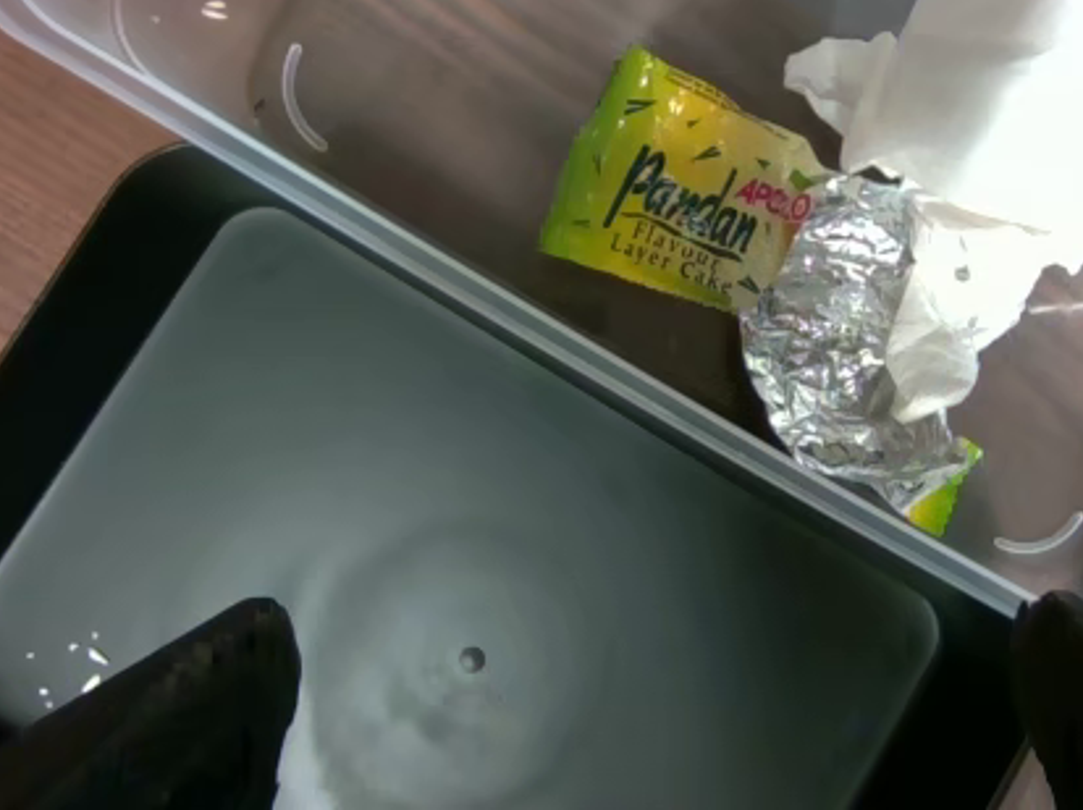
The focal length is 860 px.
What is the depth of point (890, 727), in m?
0.261
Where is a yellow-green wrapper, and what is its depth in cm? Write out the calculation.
Position in the image: (680, 211)
Endpoints: (575, 141), (788, 247)
Span in pixels = √((788 - 575)² + (247 - 141)²) = 238 px
Physical span ≈ 6.6 cm
Depth = focal length · physical span / span in pixels = 860 · 6.6 / 238 = 23.8 cm
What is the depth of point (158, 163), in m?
0.201
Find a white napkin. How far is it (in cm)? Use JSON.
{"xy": [995, 111], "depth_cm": 20.1}
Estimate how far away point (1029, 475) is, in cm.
26.8
